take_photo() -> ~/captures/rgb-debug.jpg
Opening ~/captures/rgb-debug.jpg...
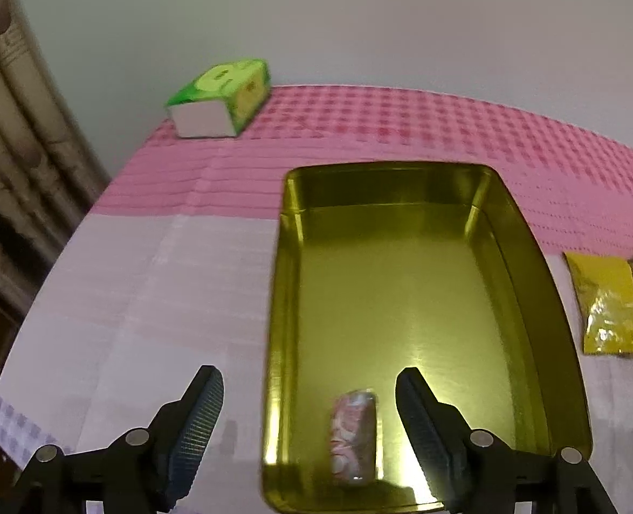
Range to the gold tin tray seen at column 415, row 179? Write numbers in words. twenty-six centimetres
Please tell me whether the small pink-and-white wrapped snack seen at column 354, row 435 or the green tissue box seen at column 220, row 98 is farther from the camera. the green tissue box
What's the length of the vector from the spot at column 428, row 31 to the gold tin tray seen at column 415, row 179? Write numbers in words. twenty-nine centimetres
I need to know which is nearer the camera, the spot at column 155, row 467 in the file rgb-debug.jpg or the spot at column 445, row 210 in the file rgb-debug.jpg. the spot at column 155, row 467 in the file rgb-debug.jpg
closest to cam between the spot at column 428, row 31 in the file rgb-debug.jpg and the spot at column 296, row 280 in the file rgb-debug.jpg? the spot at column 296, row 280 in the file rgb-debug.jpg
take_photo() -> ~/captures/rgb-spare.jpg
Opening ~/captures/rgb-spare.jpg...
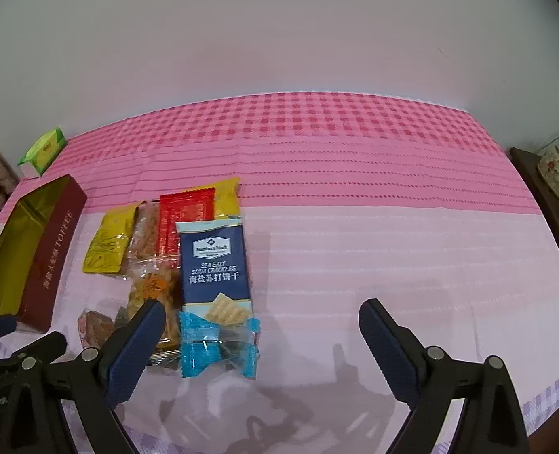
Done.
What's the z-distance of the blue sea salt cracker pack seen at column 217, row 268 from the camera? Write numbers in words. eighteen centimetres
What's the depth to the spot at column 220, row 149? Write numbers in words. thirty-three centimetres
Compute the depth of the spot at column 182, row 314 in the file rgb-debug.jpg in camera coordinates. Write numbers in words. twenty-four centimetres
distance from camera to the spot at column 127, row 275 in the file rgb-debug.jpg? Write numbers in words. twenty-seven centimetres
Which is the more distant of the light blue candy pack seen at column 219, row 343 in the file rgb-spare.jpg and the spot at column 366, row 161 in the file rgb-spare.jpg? the spot at column 366, row 161 in the file rgb-spare.jpg
